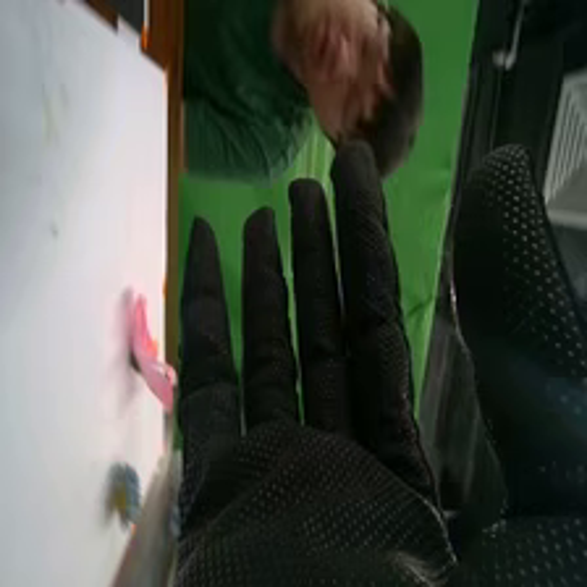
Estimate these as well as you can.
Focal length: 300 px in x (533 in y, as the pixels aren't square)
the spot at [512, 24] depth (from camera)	214 cm
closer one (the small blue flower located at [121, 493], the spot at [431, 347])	The small blue flower located at [121, 493]
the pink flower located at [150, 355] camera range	30 cm
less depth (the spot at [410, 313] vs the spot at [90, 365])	The spot at [90, 365]
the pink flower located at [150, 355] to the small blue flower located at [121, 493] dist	8 cm
